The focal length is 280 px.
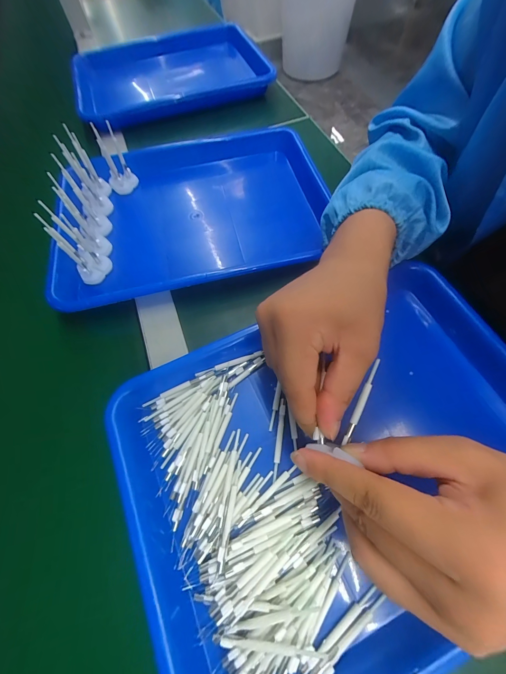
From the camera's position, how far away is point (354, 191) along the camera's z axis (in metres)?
0.248

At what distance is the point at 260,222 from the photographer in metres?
0.355

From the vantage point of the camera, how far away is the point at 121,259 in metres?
0.332

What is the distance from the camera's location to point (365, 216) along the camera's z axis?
0.757 ft

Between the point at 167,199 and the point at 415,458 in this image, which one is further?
the point at 167,199

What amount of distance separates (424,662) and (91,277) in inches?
15.99

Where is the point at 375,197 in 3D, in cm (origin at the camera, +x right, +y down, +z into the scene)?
(10.3, -11.8, 23.3)

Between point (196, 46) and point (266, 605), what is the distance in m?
0.864

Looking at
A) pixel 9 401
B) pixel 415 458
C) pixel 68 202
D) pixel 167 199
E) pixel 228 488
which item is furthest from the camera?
pixel 9 401

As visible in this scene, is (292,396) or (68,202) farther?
(68,202)

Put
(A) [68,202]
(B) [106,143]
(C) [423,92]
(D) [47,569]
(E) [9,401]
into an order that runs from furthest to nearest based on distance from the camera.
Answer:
1. (D) [47,569]
2. (E) [9,401]
3. (B) [106,143]
4. (A) [68,202]
5. (C) [423,92]

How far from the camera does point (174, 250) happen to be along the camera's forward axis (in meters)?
0.337

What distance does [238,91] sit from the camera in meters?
0.461

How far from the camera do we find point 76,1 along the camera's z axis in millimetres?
516

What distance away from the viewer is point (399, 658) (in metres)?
0.165

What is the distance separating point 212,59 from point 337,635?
87.6 centimetres

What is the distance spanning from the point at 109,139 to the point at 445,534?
1.987 ft

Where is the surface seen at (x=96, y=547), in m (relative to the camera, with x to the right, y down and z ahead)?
(-0.572, 0.770, 1.012)

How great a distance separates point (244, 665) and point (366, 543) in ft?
0.378

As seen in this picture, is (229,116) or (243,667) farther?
(229,116)

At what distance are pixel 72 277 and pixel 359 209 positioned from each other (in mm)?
307

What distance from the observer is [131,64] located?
21.57 inches

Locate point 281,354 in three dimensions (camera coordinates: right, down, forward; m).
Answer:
(0.018, 0.011, 0.171)
